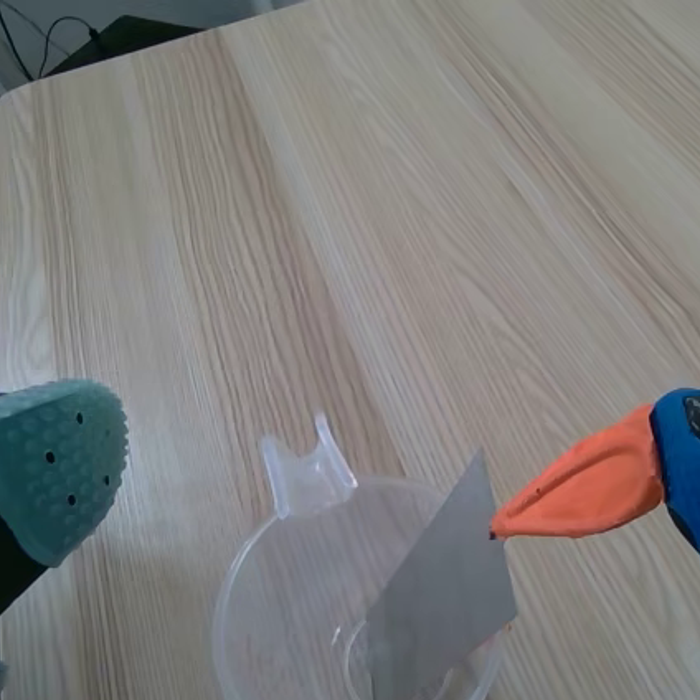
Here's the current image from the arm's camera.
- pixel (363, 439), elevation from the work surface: 0.000 meters
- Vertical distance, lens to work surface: 0.296 meters
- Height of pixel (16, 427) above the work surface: 0.225 meters
